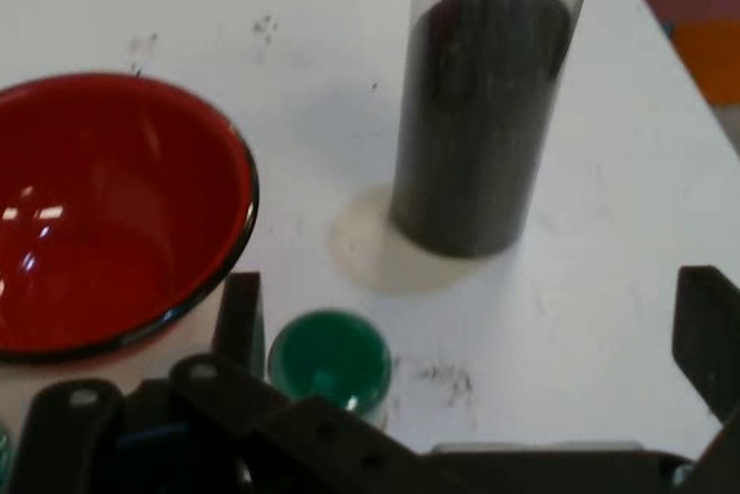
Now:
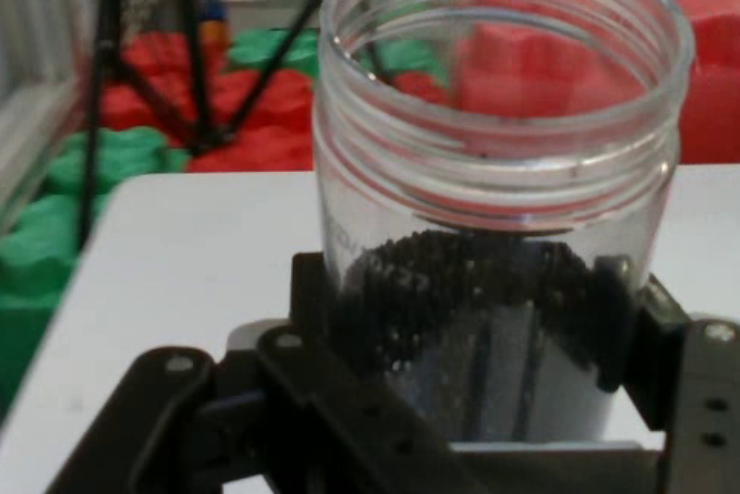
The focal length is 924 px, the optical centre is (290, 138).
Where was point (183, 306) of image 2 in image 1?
out of view
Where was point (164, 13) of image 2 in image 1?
out of view
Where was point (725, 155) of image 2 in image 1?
out of view
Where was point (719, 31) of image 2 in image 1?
out of view
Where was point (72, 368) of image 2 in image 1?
out of view
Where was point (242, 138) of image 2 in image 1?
out of view
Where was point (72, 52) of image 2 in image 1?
out of view
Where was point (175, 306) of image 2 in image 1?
out of view
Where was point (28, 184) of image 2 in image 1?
out of view
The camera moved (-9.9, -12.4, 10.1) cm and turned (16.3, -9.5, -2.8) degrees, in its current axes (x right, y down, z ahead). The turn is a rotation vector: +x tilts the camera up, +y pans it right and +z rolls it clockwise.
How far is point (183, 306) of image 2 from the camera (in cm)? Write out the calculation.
Match in image 1: out of view, so can't triangulate
Depth ≈ 67.4 cm
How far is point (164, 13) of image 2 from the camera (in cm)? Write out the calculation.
Match in image 1: out of view, so can't triangulate
Depth ≈ 166.3 cm
